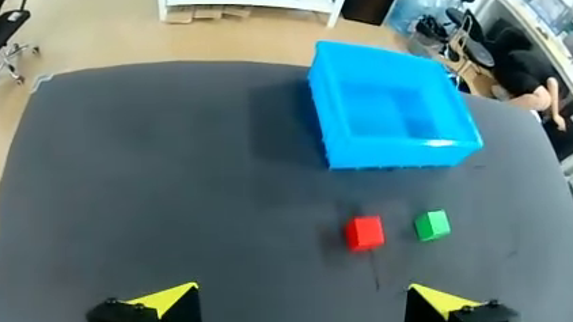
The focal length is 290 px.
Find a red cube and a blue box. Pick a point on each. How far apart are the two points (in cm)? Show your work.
Red cube: pixel (365, 235), depth ≈ 29.1 cm
Blue box: pixel (390, 109), depth ≈ 42.0 cm
Offset in the image plane ≈ 18.4 cm
Depth offset = 42.0 − 29.1 = 12.9 cm
Total distance = √(offset in the image plane² + depth offset²) = √(18.4² + 12.9²) = 22.5 cm
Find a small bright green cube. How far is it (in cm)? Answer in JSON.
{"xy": [432, 224], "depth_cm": 31.6}
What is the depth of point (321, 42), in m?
0.345
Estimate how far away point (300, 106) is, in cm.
38.3
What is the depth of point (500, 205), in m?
0.405
